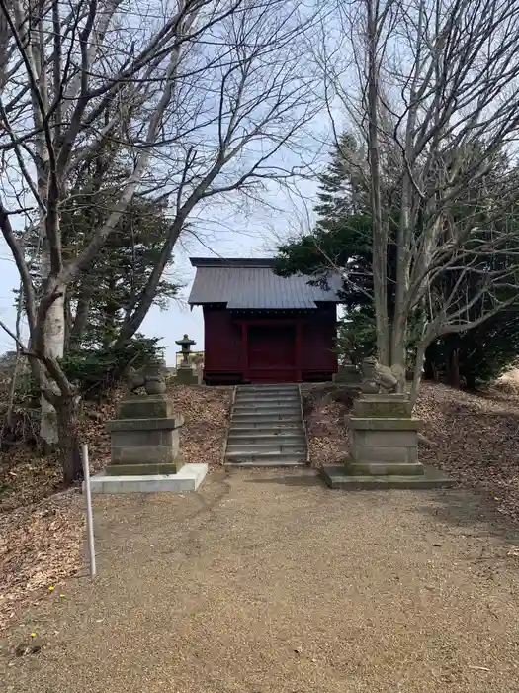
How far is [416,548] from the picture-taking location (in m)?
4.89

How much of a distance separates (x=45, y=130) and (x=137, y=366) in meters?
10.4

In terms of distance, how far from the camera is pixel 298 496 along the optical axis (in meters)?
7.34

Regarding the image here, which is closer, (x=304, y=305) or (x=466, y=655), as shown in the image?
(x=466, y=655)

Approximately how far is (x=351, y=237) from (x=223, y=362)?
7163 millimetres

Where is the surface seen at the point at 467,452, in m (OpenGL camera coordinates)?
(4.15, -2.12, -10.48)

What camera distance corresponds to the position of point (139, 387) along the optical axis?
8820 mm

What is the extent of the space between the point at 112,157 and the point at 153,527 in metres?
10.3

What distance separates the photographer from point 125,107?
719 centimetres

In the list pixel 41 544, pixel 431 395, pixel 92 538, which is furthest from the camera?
pixel 431 395

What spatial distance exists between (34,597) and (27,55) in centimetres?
455

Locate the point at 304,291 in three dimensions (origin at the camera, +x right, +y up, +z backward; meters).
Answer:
(1.83, 2.21, -21.09)

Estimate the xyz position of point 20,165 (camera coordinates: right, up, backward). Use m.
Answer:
(-2.91, 2.20, -6.38)

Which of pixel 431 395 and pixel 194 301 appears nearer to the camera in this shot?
pixel 431 395

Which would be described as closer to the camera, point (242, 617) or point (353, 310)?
point (242, 617)

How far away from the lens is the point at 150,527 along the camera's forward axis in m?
5.92

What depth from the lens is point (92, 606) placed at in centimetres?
386

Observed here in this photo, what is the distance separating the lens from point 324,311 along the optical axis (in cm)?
2012

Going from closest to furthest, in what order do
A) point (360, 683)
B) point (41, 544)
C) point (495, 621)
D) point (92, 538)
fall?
point (360, 683) → point (495, 621) → point (92, 538) → point (41, 544)

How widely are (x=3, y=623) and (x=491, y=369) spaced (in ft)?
59.6

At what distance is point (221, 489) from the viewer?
795cm

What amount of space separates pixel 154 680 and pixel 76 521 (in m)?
3.89

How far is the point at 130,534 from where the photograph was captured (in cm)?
568
